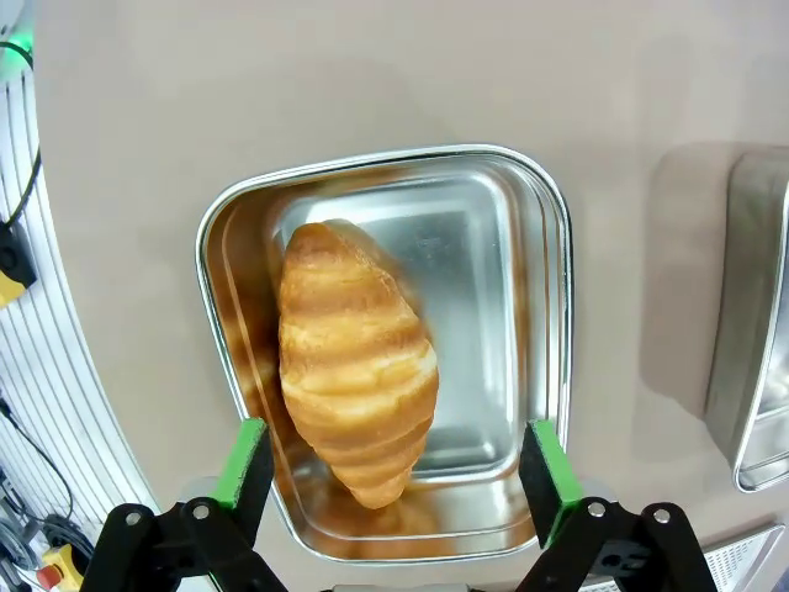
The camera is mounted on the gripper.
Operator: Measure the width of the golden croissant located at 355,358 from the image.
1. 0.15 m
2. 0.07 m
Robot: 2. 0.07 m
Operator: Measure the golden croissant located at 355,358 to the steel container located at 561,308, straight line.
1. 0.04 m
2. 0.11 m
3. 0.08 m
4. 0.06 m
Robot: 3. 0.08 m
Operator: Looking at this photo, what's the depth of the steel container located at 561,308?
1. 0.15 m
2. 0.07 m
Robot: 1. 0.15 m
